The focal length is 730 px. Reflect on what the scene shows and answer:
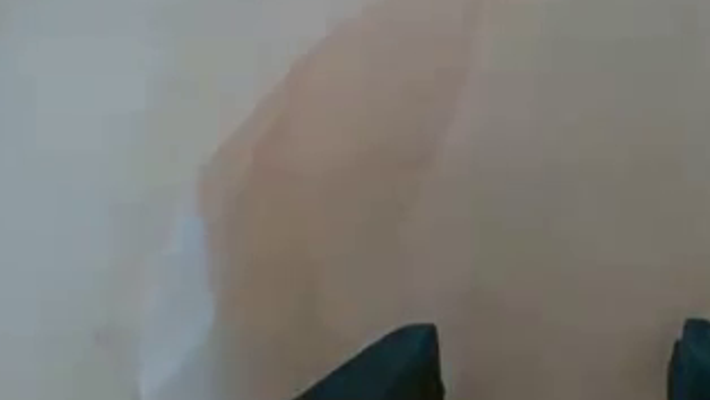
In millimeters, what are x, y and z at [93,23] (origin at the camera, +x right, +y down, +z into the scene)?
(-47, -32, 145)

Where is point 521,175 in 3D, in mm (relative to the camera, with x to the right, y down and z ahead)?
(27, -4, 116)

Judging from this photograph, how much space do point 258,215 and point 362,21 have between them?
0.038 meters

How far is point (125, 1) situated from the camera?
14.3 centimetres

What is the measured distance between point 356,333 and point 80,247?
0.184 ft

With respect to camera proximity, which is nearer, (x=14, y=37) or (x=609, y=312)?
(x=609, y=312)

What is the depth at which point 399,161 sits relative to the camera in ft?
0.404

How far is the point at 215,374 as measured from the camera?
0.134 meters

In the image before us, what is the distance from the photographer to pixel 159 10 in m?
0.141

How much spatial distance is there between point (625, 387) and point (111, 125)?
0.102m

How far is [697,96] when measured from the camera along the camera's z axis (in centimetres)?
10.6

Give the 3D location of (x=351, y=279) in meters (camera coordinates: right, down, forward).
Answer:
(0.000, 0.013, 0.125)

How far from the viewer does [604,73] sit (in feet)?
0.367

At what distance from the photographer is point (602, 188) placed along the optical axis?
0.111 meters

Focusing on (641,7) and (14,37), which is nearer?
(641,7)

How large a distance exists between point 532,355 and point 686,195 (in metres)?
0.035

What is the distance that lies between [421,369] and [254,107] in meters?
0.060

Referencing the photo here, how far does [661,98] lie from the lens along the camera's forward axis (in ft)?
0.356

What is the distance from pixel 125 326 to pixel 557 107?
87 millimetres

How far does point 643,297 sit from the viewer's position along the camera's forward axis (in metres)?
0.108
